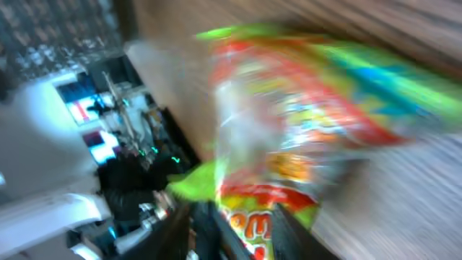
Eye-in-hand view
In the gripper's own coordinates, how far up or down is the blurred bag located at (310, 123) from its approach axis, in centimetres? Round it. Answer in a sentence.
For the arm to point straight at the blurred bag located at (310, 123), its up/down shift in gripper coordinates is 3 centimetres up.

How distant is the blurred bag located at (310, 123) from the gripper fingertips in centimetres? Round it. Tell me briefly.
Around 5 centimetres to the blurred bag located at (310, 123).

